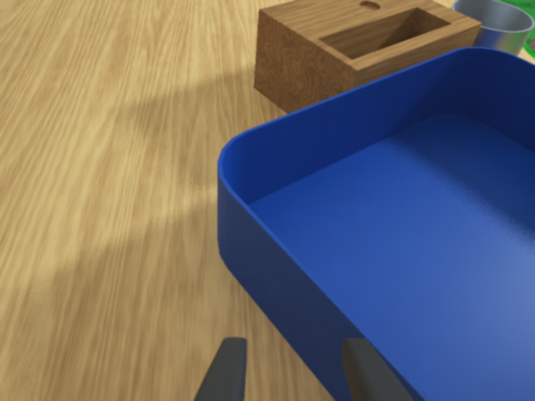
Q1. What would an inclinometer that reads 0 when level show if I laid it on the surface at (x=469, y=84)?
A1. 90°

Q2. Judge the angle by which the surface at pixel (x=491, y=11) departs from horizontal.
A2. 89°

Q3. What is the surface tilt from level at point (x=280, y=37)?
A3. 90°

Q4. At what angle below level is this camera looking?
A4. 46°

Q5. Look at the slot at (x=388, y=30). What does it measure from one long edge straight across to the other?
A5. 4 cm

